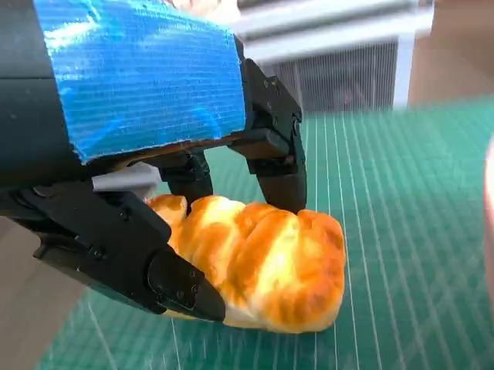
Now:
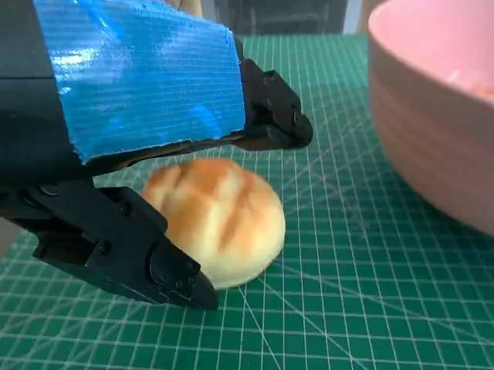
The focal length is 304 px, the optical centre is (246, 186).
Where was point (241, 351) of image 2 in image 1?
out of view
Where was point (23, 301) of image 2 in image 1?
out of view
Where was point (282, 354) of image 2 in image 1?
out of view
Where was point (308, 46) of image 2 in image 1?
[360, 132]
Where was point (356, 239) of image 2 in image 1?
out of view
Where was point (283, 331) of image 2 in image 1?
out of view
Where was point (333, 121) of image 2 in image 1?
[412, 273]
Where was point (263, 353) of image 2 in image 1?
out of view
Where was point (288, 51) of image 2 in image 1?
[334, 141]
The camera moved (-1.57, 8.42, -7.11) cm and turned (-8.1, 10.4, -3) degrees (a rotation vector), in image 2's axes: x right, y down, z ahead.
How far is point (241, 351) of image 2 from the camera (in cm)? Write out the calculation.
Same point in image 1: out of view, so can't triangulate
Estimated depth ≈ 13.5 cm
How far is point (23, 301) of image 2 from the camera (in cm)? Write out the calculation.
Same point in image 1: out of view, so can't triangulate
Estimated depth ≈ 15.6 cm
